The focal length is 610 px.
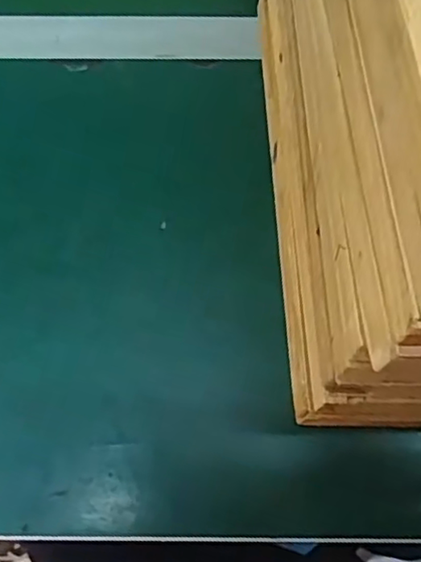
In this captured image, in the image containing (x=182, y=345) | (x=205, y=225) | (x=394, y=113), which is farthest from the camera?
(x=205, y=225)

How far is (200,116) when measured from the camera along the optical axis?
1.280 feet

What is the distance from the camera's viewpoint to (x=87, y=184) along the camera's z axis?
0.363 meters

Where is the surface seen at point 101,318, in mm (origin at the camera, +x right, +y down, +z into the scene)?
(-60, 20, 330)

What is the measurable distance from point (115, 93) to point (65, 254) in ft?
0.399

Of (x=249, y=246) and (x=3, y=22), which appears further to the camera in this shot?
(x=3, y=22)

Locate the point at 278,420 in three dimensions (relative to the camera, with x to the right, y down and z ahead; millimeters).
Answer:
(33, 69, 312)

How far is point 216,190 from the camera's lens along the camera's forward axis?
1.215 ft

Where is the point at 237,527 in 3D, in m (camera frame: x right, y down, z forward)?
(0.012, 0.114, 0.291)

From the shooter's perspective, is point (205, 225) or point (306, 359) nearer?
point (306, 359)

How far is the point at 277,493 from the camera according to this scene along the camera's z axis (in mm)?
299

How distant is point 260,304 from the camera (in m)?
0.338

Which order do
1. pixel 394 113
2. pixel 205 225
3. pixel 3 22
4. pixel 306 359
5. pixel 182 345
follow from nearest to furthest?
pixel 394 113, pixel 306 359, pixel 182 345, pixel 205 225, pixel 3 22

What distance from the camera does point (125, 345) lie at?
32.5 centimetres

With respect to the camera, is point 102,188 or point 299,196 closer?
point 299,196

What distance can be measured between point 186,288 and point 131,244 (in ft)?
0.137

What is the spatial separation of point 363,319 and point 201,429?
0.398 feet

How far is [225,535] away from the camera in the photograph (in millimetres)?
288

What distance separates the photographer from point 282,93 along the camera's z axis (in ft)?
1.175

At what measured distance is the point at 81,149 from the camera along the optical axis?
37.4 centimetres

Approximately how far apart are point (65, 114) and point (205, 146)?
0.093 meters

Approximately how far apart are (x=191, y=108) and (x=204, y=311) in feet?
0.462

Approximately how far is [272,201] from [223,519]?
0.179 m
